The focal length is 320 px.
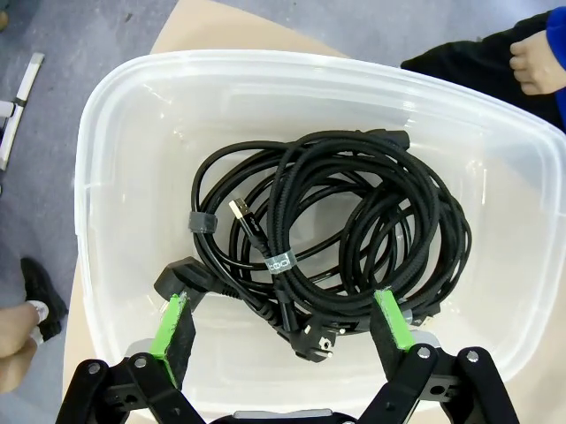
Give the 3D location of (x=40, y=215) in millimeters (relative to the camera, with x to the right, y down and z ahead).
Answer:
(-999, -8, 1059)

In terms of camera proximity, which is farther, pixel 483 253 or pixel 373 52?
pixel 373 52

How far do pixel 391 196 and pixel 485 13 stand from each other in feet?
5.336

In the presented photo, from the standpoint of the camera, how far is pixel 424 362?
0.283ft

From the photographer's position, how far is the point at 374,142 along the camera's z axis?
21.0 cm

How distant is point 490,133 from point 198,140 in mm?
227

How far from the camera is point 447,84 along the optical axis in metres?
0.148

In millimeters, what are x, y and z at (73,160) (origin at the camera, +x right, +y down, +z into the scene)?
(-802, -221, 1040)

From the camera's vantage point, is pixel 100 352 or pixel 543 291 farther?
pixel 543 291

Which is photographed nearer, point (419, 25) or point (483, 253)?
point (483, 253)

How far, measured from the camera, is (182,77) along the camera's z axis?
0.144m

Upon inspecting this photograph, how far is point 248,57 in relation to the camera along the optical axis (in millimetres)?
135

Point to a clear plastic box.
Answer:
(116, 132)

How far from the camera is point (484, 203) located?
269mm

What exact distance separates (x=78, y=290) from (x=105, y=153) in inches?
7.31

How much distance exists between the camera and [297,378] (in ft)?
0.995

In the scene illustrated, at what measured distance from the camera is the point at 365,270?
8.90 inches

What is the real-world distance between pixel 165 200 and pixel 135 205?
0.115ft
